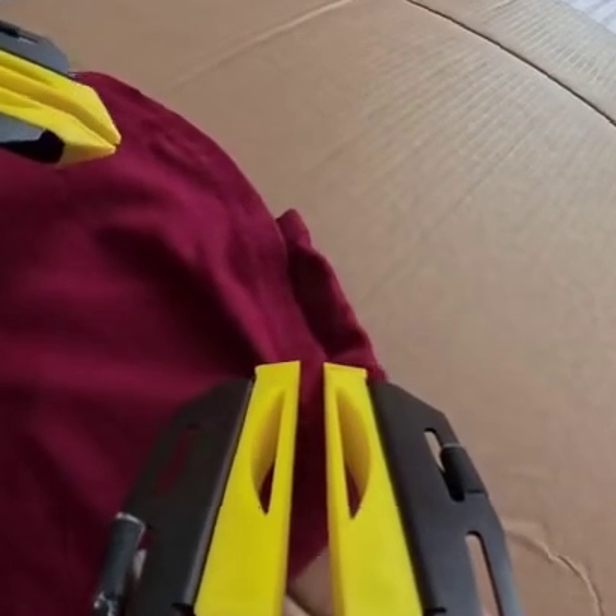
Operator: Checking: how far is point 317,38 from my camera right now?
[A] 54.5 centimeters
[B] 35.9 centimeters
Robot: A
Operator: Is point 612,356 at a shallower depth than point 603,553?
[A] Yes
[B] No
Robot: B
Operator: Measure point 462,280 to point 577,265, straight line.
[A] 14.6 centimeters
[B] 26.3 centimeters
Robot: A
Operator: In the actual world, point 472,250 is how far from point 317,38?
[A] 76.2 centimeters
[B] 39.1 centimeters
Robot: B
Operator: How much distance separates the camera from point 472,250?
[A] 38.9 centimeters
[B] 21.7 centimeters
Robot: A
